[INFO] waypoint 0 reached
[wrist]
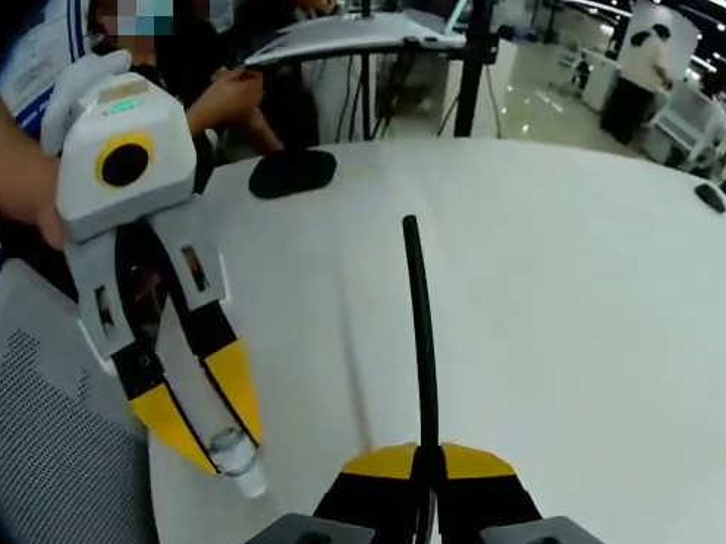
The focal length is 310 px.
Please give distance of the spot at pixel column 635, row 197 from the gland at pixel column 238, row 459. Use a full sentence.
The estimated distance from the gland at pixel column 238, row 459 to the spot at pixel column 635, row 197 is 545 mm.

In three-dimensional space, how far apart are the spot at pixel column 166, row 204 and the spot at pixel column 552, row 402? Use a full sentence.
As the crow flies, the spot at pixel column 166, row 204 to the spot at pixel column 552, row 402 is 264 mm.

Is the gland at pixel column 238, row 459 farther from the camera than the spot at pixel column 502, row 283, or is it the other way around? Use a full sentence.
Between the gland at pixel column 238, row 459 and the spot at pixel column 502, row 283, the more distant from the lens is the spot at pixel column 502, row 283.

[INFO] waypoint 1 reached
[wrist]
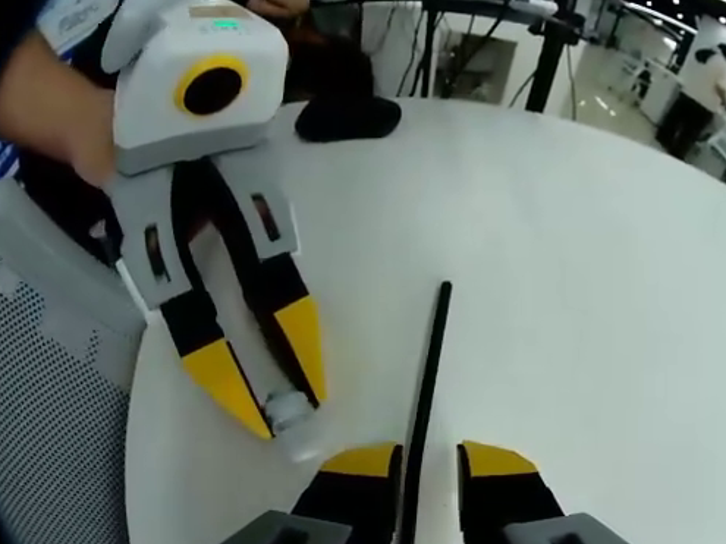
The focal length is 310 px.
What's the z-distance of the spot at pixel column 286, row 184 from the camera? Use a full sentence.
Relative to the camera, the spot at pixel column 286, row 184 sits at a depth of 239 mm.

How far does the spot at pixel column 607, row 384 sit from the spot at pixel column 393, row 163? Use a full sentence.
The distance from the spot at pixel column 393, row 163 to the spot at pixel column 607, row 384 is 225 mm.

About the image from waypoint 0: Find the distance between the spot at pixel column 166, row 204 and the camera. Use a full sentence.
The distance from the camera to the spot at pixel column 166, row 204 is 136 mm.

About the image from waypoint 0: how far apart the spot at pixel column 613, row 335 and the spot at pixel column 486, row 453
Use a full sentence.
Measured point to point, the spot at pixel column 613, row 335 and the spot at pixel column 486, row 453 are 205 mm apart.

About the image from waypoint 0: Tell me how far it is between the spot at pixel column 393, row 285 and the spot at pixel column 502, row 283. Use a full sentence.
The distance from the spot at pixel column 393, row 285 to the spot at pixel column 502, row 283 is 90 mm.

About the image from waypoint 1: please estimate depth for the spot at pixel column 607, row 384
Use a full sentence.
The z-distance from the camera to the spot at pixel column 607, row 384 is 128 mm.

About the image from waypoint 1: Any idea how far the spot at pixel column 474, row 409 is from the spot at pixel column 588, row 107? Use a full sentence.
The distance from the spot at pixel column 474, row 409 to the spot at pixel column 588, row 107 is 3201 mm.

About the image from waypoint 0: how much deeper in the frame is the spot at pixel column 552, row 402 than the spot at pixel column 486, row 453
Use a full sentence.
Along the viewing axis, the spot at pixel column 552, row 402 lies beyond the spot at pixel column 486, row 453 by 88 mm.

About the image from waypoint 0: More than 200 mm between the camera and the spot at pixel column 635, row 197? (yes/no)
Yes

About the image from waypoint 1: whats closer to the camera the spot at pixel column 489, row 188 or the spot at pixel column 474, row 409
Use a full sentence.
Of the spot at pixel column 489, row 188 and the spot at pixel column 474, row 409, the lower depth value goes to the spot at pixel column 474, row 409.

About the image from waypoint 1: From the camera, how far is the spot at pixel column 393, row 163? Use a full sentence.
Along the camera's viewing axis, the spot at pixel column 393, row 163 is 245 mm out.

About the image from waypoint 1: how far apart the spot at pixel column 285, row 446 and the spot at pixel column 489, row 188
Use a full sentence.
In the real scene, the spot at pixel column 285, row 446 and the spot at pixel column 489, row 188 are separated by 223 mm, point to point.

